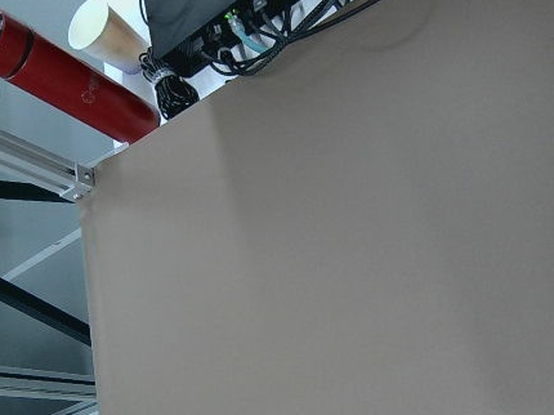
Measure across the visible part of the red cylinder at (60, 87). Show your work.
True size ~ 5.8 cm
Edges: (51, 103), (77, 60)
Size in the image = sqrt((77 - 51)**2 + (103 - 60)**2) = 50 px
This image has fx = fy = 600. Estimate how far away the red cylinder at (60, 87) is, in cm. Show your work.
Depth = focal length * true size / size in the image = 600 * 5.8 / 50 = 69.6 cm
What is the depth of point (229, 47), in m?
0.64
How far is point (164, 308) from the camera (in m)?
0.64
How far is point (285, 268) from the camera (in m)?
0.56
